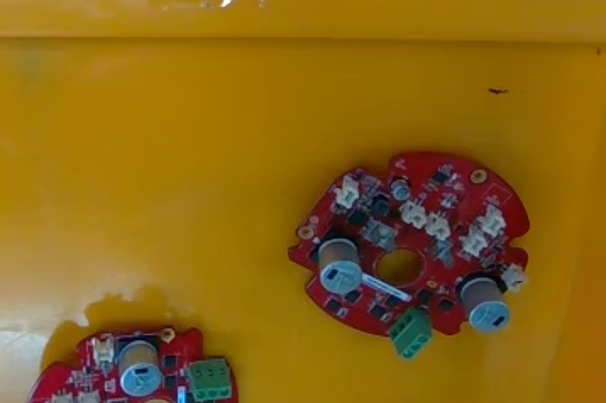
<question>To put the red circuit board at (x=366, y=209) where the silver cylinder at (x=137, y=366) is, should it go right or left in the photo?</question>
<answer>left</answer>
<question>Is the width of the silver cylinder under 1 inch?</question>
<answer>yes</answer>
